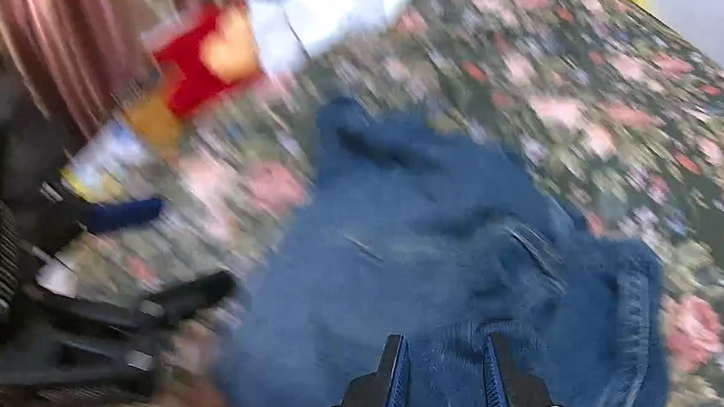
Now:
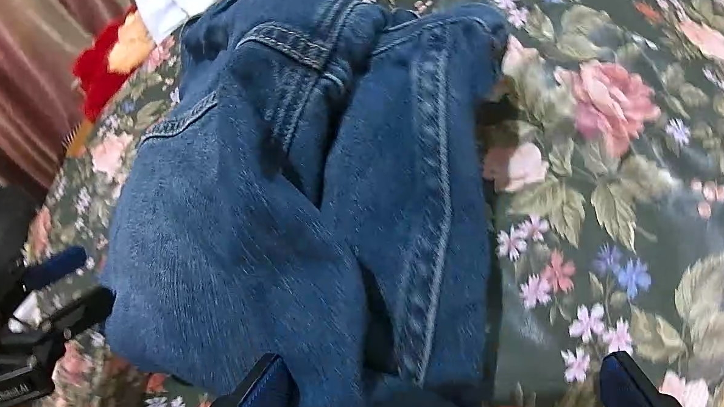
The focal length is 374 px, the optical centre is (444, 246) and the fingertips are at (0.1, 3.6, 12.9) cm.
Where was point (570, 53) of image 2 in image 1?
[678, 283]
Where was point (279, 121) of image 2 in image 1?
[519, 311]
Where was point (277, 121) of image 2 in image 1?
[518, 310]
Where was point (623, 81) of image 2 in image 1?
[705, 317]
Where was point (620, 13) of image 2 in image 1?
[716, 247]
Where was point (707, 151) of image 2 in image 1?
out of view
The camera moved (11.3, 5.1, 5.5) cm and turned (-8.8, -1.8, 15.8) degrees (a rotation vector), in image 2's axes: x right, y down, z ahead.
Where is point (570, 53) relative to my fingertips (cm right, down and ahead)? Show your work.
Match in image 1: (678, 283)
Lens distortion: too large to triangulate
Depth by eye ≈ 18.2 cm
Right of the camera ≈ 7.2 cm
Down from the camera ≈ -11.0 cm
Offset = (right, down, depth) − fingertips = (7.2, -11.0, 18.2) − (0.1, 3.6, 12.9) = (7.1, -14.6, 5.3) cm
Is that point where the fingertips would close? no
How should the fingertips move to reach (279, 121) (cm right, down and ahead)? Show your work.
Match in image 1: (519, 311)
Lens distortion: too large to triangulate
Depth by eye ≈ 13.7 cm
Right of the camera ≈ -6.8 cm
Down from the camera ≈ -5.1 cm
Offset = (right, down, depth) − fingertips = (-6.8, -5.1, 13.7) − (0.1, 3.6, 12.9) = (-6.9, -8.7, 0.8) cm
Is that point where the fingertips would close? no
